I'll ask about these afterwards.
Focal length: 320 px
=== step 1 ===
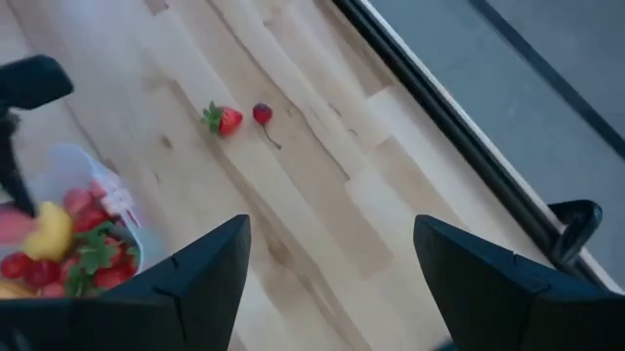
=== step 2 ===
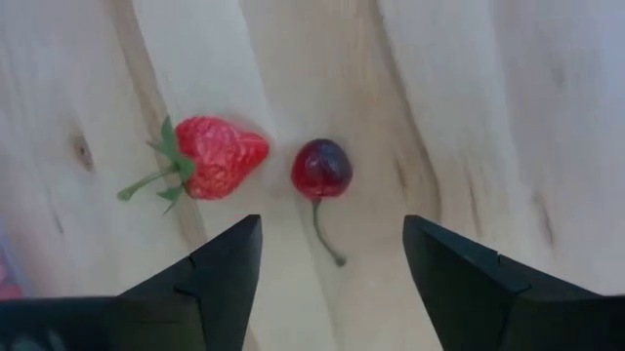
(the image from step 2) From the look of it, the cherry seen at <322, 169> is 112 mm from the camera.
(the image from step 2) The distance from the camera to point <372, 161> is 126 mm.
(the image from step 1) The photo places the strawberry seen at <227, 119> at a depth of 342 mm.
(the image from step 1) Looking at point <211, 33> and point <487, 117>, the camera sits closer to point <211, 33>.
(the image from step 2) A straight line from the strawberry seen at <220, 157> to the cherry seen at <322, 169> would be 36 mm long.
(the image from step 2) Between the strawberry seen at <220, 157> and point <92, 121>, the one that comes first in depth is the strawberry seen at <220, 157>.
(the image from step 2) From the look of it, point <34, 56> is 141 mm from the camera.
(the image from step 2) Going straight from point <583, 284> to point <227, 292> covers 136 mm.
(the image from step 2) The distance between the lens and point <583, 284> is 122 mm.
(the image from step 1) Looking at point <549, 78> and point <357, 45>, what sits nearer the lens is point <357, 45>.
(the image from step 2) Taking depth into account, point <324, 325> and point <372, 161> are 77 mm apart.
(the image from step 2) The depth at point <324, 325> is 142 mm.
